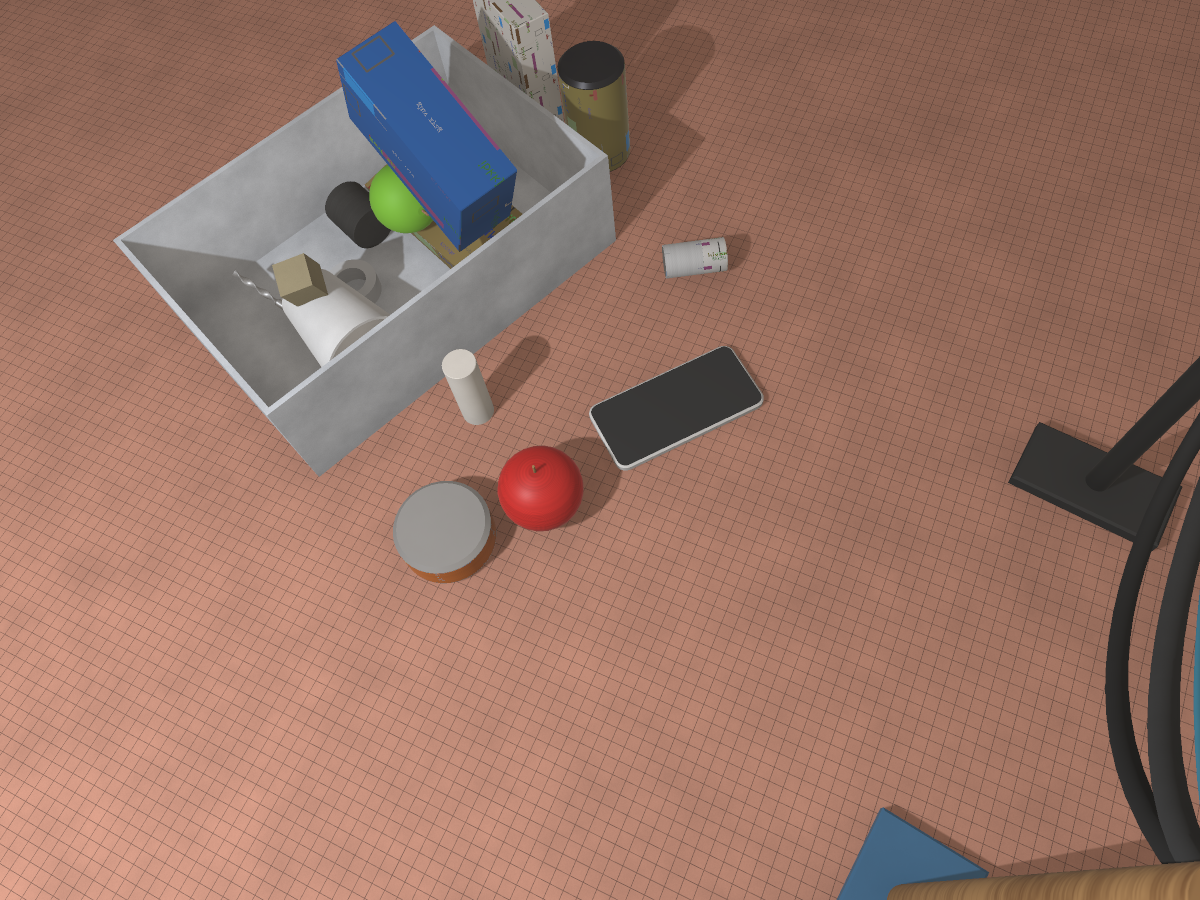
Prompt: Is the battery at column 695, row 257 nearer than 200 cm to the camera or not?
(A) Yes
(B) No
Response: A

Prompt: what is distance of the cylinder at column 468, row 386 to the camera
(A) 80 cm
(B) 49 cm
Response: A

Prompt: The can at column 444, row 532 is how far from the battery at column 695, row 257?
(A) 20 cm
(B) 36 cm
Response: B

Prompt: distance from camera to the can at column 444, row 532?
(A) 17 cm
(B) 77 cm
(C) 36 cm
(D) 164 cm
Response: B

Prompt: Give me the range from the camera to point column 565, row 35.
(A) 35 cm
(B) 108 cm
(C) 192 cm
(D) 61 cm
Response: B

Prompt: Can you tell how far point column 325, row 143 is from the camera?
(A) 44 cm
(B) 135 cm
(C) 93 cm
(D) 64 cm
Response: C

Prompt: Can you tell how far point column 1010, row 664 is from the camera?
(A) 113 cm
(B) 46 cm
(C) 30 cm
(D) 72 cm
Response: D

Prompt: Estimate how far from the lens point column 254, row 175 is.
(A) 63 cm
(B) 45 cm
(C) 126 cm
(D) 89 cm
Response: D

